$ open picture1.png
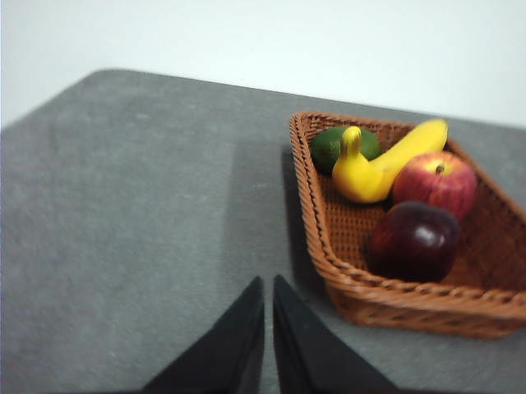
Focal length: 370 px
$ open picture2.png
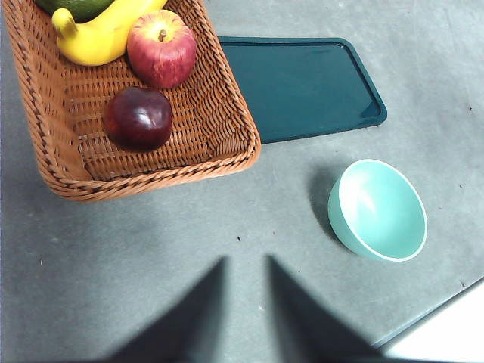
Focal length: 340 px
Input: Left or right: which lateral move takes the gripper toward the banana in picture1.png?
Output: right
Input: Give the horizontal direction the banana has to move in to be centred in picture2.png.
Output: right
